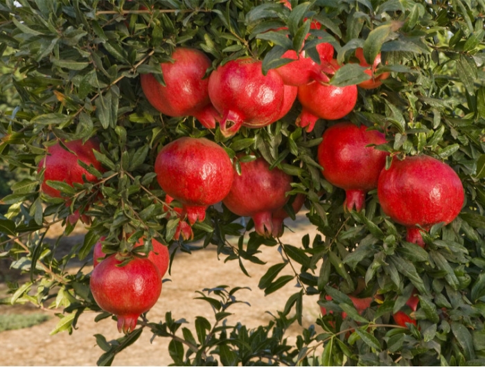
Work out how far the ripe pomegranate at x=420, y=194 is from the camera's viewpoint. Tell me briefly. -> Somewhere near 1012 millimeters.
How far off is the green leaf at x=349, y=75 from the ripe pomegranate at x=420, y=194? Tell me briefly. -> It's about 201 millimeters.
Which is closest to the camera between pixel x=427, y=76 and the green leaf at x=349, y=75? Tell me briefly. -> The green leaf at x=349, y=75 is closer to the camera.
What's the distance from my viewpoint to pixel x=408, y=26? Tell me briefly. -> Pixel x=408, y=26 sits about 941 millimeters away.
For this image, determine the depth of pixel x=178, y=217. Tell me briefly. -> 1084 millimeters, roughly.
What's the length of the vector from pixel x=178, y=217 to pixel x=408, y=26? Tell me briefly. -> I get 362 millimeters.
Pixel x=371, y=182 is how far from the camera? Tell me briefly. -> I'd estimate 1082 millimeters.
